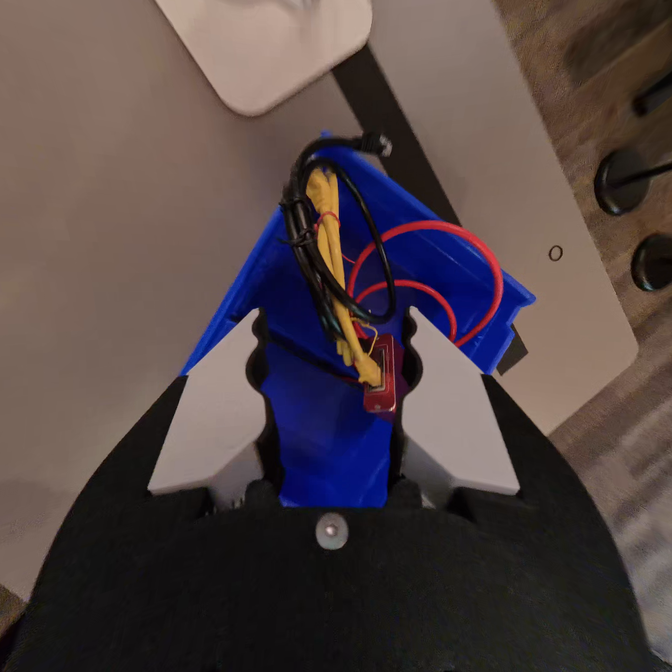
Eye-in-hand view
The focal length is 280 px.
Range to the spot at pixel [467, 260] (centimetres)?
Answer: 23.7 cm.
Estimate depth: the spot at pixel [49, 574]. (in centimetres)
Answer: 4.7 cm.
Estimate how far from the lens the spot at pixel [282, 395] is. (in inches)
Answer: 12.2 in.
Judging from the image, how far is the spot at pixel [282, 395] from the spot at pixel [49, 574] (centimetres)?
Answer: 26.6 cm.
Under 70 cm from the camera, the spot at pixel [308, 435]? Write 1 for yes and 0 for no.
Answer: 1
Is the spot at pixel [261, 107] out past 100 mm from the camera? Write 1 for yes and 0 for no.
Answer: 1
